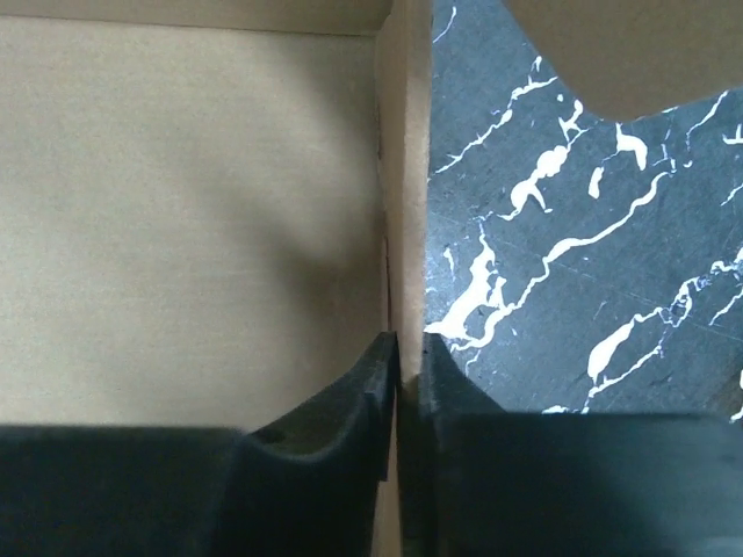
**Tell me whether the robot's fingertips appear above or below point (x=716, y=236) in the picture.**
Below.

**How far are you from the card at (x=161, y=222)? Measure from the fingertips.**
0.084 meters.

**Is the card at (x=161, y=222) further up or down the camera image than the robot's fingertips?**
Up.

